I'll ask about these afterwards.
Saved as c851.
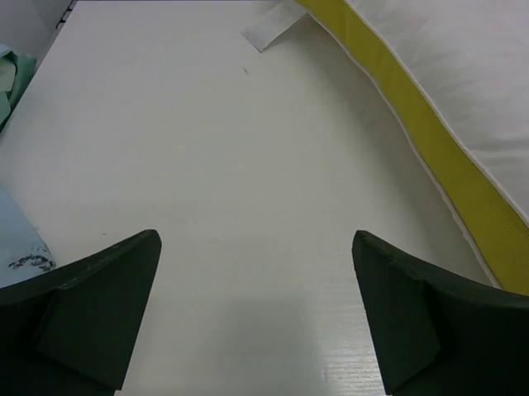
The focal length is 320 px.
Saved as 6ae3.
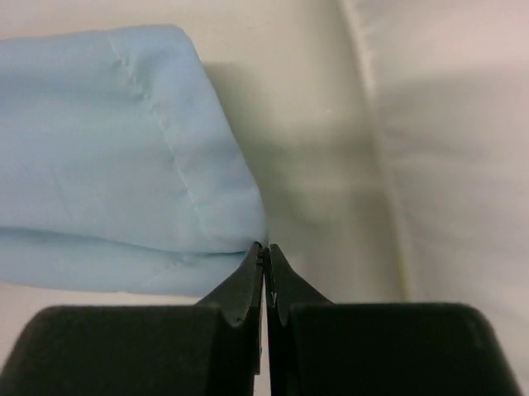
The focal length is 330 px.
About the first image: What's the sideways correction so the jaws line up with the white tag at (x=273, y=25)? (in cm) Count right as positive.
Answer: 1.5
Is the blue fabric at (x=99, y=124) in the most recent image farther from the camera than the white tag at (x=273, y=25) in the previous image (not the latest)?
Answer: No.
